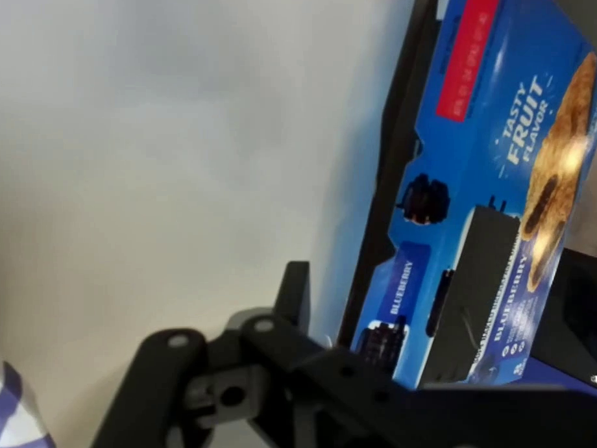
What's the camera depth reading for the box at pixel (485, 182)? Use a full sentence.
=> The camera sees the box at pixel (485, 182) at a depth of 19.5 centimeters.
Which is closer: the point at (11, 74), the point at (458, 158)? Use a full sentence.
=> In this photo, of the point at (11, 74) and the point at (458, 158), the one closer to the camera is the point at (11, 74).
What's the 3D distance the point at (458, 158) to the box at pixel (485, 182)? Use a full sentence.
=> Taking depth into account, the point at (458, 158) and the box at pixel (485, 182) are 2.3 centimeters apart.
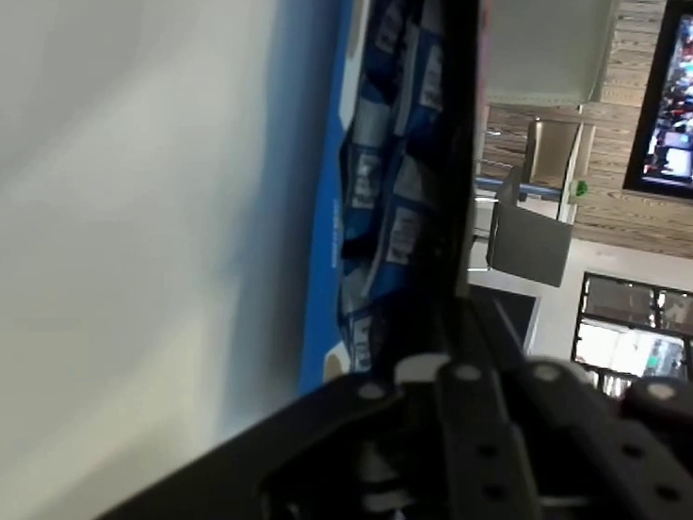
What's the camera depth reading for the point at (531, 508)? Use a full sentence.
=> The camera sees the point at (531, 508) at a depth of 8.3 centimeters.
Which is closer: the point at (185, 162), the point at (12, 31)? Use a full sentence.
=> In this photo, of the point at (185, 162) and the point at (12, 31), the one closer to the camera is the point at (12, 31).
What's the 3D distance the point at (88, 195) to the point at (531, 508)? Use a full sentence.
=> Taking depth into account, the point at (88, 195) and the point at (531, 508) are 9.3 centimeters apart.
